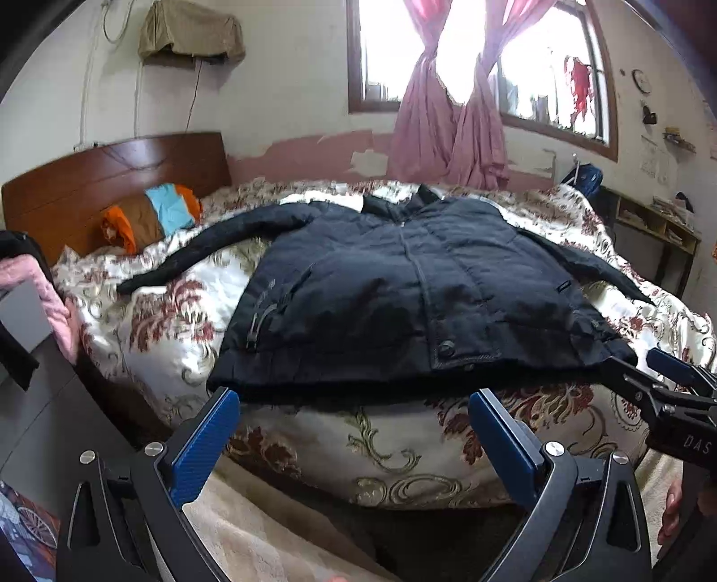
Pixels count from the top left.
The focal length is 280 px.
estimated depth of the surface at (439, 302): 9 inches
sensor-to-surface at (309, 186) distance: 52 inches
depth to the surface at (496, 275): 10 inches
